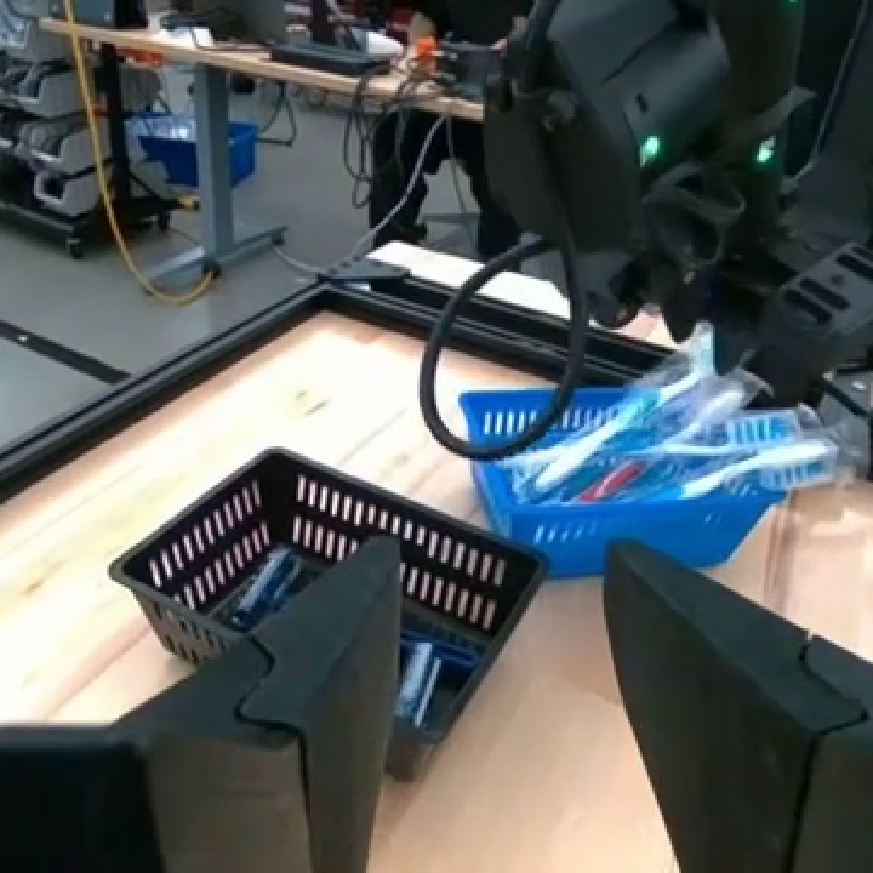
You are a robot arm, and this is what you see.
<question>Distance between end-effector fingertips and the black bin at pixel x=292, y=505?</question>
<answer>About 30.2 centimetres</answer>
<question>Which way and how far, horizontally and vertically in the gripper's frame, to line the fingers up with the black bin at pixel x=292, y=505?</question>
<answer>Left 8.4 centimetres; down 11.1 centimetres</answer>
